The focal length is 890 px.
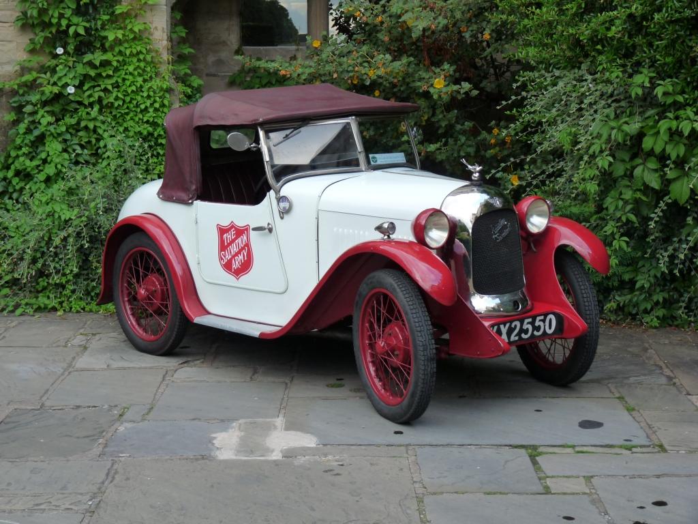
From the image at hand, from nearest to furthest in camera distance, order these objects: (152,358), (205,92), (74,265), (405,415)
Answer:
1. (405,415)
2. (152,358)
3. (74,265)
4. (205,92)

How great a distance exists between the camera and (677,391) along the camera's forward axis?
4875mm

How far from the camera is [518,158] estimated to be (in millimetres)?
6875

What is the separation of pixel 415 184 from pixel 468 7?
121 inches

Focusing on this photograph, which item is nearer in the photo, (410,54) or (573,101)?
(573,101)

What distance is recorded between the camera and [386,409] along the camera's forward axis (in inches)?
173

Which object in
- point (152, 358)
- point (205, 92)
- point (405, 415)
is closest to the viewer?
point (405, 415)

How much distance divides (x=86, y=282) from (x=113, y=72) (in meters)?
1.88

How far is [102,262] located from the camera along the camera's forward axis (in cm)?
594

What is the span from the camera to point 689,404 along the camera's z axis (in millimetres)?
4668

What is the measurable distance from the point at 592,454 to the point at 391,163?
2.17 m

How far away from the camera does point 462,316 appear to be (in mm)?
4348

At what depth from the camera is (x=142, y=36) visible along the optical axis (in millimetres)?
7594

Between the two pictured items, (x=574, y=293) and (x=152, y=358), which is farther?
(x=152, y=358)

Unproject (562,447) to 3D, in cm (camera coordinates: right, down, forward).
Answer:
(98, 85, 409)

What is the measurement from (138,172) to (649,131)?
3.94 m

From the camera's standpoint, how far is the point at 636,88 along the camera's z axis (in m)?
5.45

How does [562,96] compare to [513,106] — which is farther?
[513,106]

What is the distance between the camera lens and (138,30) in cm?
750

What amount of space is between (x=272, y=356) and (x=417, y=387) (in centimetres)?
167

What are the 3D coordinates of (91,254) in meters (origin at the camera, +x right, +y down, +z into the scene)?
(-2.00, -0.06, 6.91)

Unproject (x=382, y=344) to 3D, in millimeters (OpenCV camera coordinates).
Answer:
(164, 408, 4414)

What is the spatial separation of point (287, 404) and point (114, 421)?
0.89m
